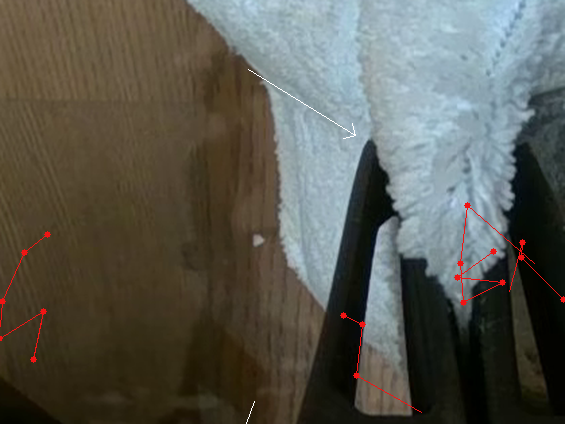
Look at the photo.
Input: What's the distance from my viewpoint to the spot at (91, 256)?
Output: about 51.6 cm
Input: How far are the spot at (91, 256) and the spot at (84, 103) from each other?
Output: about 9.3 cm
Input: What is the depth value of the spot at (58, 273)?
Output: about 52.3 cm
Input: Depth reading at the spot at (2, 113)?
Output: about 48.3 cm
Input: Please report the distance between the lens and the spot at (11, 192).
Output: about 50.3 cm
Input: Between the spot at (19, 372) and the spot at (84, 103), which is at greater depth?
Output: the spot at (19, 372)
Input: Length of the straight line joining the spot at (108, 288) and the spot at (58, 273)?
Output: about 3.0 cm
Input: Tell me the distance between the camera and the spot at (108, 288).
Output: about 52.4 cm
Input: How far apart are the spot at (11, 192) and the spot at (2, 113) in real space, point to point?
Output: about 4.6 cm
